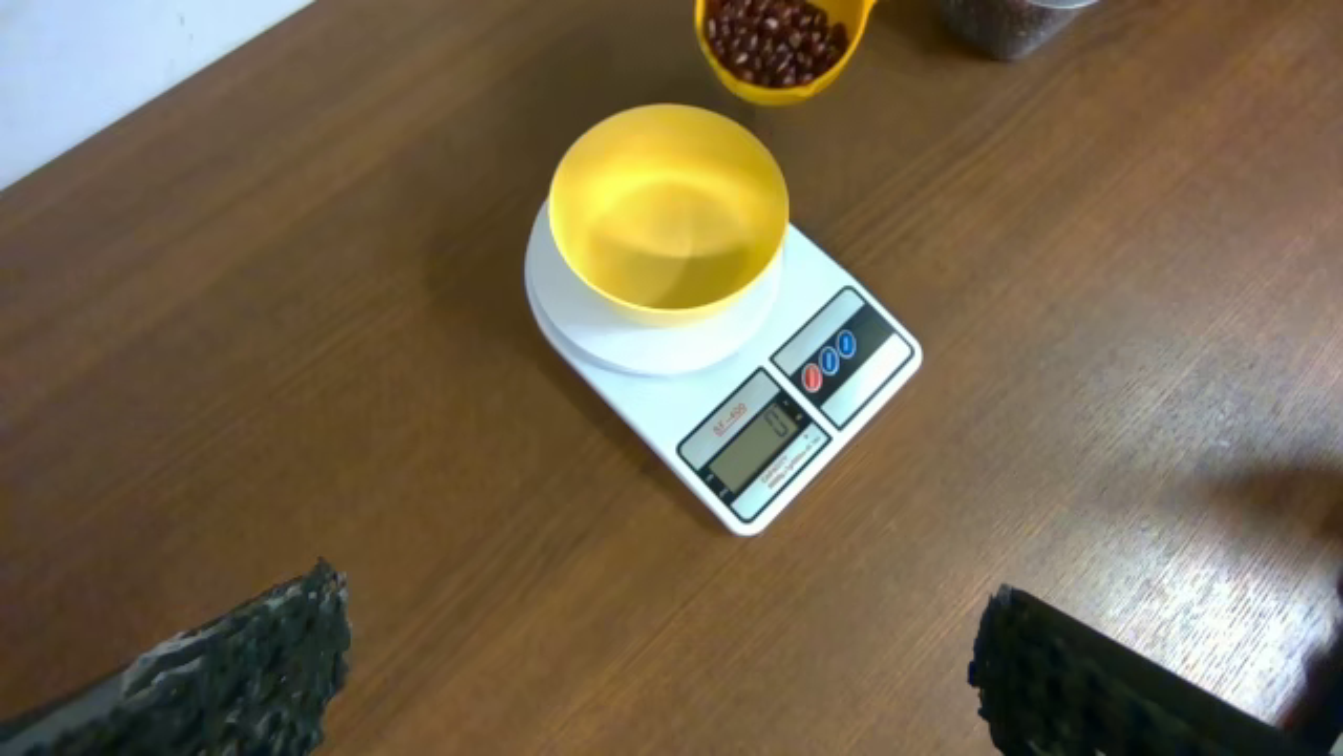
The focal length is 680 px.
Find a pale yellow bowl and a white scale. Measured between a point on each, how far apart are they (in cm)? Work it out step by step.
Pale yellow bowl: pixel (668, 192), depth ≈ 39.2 cm
White scale: pixel (743, 389), depth ≈ 37.5 cm
Offset across the image ≈ 12.0 cm
Depth offset = 39.2 − 37.5 = 1.7 cm
Distance = √(offset across the image² + depth offset²) = √(12.0² + 1.7²) = 12.1 cm
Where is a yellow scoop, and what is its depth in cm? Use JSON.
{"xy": [785, 95], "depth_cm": 37.3}
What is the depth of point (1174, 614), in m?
0.361
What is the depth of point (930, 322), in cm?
41.4
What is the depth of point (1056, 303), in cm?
42.0
